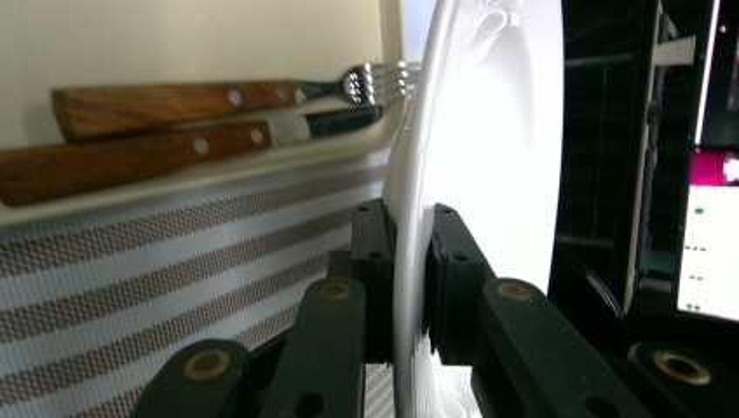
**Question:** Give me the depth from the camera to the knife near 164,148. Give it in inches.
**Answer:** about 5.5 in

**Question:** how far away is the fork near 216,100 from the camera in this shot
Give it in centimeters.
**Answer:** about 15.5 cm

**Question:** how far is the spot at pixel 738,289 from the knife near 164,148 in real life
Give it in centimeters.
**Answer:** about 177.2 cm

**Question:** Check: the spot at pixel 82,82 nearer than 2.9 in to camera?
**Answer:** no

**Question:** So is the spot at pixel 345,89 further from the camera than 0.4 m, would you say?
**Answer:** no

